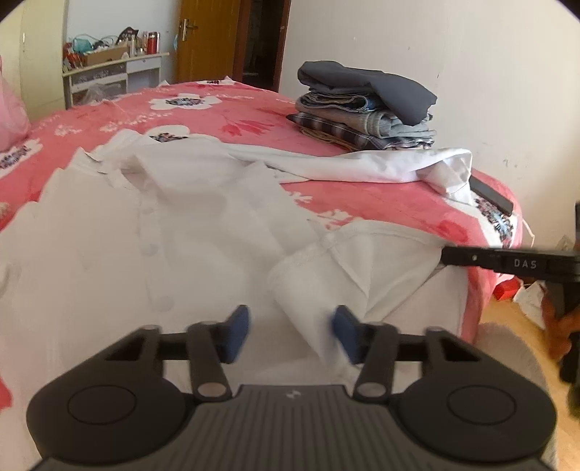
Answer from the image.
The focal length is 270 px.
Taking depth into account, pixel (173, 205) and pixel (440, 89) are 1.402 m apart.
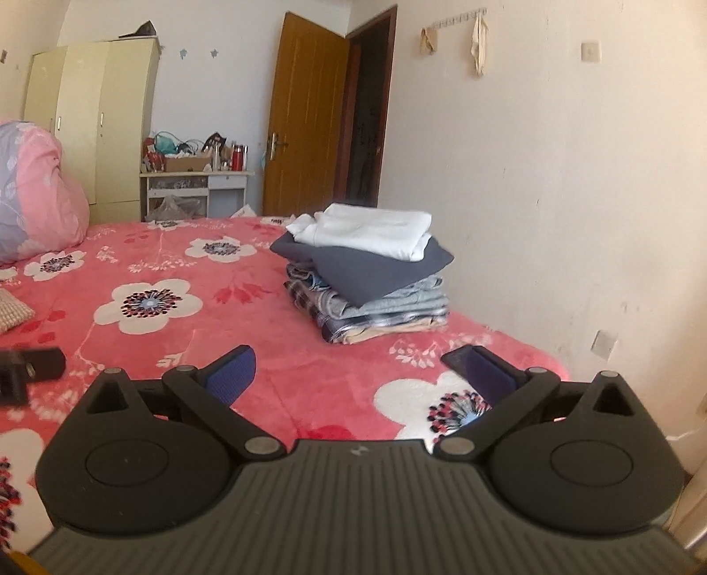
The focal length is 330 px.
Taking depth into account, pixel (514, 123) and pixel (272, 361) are 1.389 m apart.
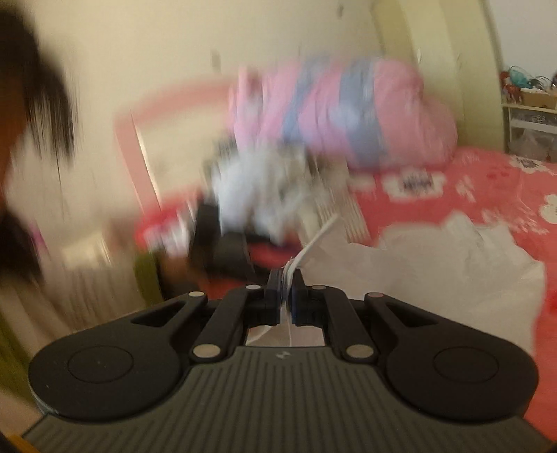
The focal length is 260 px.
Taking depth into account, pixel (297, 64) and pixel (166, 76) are 0.730 m apart.
